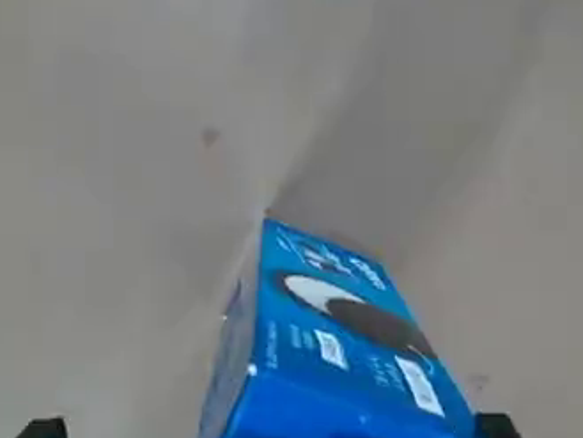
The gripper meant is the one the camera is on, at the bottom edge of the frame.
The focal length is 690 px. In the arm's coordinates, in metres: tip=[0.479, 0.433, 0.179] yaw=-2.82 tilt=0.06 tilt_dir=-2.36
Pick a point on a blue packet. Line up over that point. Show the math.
Blue packet: pixel (328, 417)
Going straight down, the gripper lands at: (276, 420)
Offset right in the image: about 0.012 m
Offset up in the image: about 0.003 m
Image right, in the arm's axes = (cos(yaw), sin(yaw)) = (cos(-2.82), sin(-2.82)) = (-0.949, -0.316)
Image up, in the arm's axes = (-sin(yaw), cos(yaw)) = (0.316, -0.949)
Move = offset right * image right + offset up * image up = 0.012 * (-0.949, -0.316) + 0.003 * (0.316, -0.949) = (-0.010, -0.007) m
Goal = tip + move = (0.479, 0.433) + (-0.010, -0.007) = (0.469, 0.426) m
Distance to move = sqrt((-0.010)^2 + (-0.007)^2) = 0.012 m
Lined up before moving (within 0.02 m)? 0.012 < 0.02, so yes
